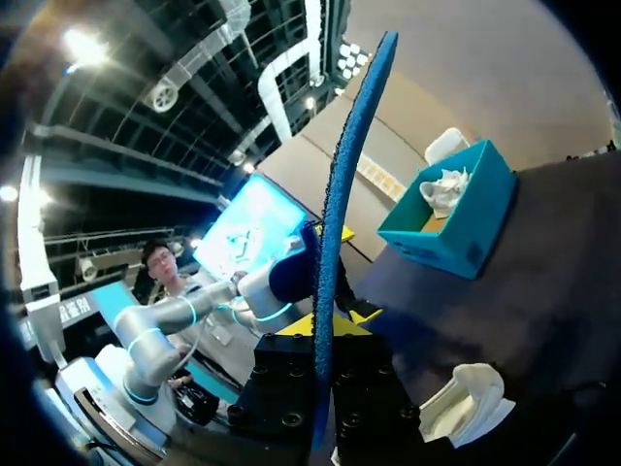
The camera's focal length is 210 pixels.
How far back from the lens is the spot at pixel 362,161? Roughly is fine.
Approx. 7 feet
From the camera, how far is the spot at pixel 373,168? Roughly is fine.
Approx. 7 feet
Give me the range from the camera to the spot at pixel 368,183. Roughly is fine.
Approx. 7 feet
Estimate how far the spot at pixel 368,183 lies from the spot at pixel 382,246 in the physical scene. Roughly is fine.
Approx. 2 feet
